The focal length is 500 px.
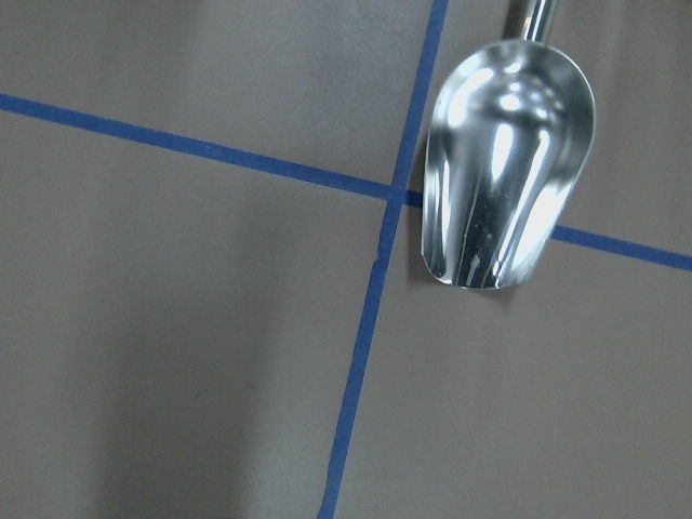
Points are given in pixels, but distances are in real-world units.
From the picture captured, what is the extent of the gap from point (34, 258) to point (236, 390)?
0.478 ft

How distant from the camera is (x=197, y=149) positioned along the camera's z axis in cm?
31.3

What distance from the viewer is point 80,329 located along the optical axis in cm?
30.1

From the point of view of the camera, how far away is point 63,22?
311 millimetres

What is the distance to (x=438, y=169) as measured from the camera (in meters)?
0.30

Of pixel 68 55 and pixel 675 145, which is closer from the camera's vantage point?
pixel 68 55

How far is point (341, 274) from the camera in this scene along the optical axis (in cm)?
31.5

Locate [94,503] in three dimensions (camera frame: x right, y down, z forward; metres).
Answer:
(-0.150, 0.146, 0.297)

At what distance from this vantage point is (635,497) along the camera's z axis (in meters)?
0.32

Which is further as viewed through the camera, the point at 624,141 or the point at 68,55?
the point at 624,141

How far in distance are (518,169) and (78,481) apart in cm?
31.9

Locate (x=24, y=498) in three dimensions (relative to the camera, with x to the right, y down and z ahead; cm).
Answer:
(-19.1, 14.3, 29.4)

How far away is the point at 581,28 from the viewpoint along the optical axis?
0.34 m

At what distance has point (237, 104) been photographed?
1.038ft

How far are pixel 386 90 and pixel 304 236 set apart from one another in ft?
0.36

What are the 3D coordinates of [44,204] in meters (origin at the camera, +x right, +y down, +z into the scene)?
(-0.184, -0.032, 0.304)

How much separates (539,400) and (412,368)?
8.5 centimetres

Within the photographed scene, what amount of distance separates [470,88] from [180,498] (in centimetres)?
29.9

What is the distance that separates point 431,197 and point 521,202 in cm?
5.2

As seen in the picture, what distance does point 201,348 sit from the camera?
306 mm

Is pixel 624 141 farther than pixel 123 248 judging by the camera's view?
Yes
